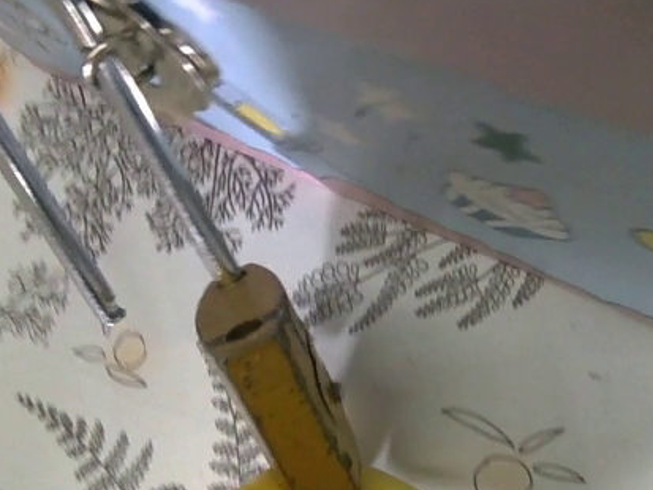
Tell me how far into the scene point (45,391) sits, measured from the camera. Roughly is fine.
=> 12 cm
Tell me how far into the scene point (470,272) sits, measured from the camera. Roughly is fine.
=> 10 cm
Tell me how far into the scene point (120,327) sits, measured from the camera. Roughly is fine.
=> 12 cm
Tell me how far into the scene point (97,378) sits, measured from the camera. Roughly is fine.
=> 12 cm
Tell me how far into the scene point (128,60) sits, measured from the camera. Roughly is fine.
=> 8 cm
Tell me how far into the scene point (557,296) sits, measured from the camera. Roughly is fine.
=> 10 cm
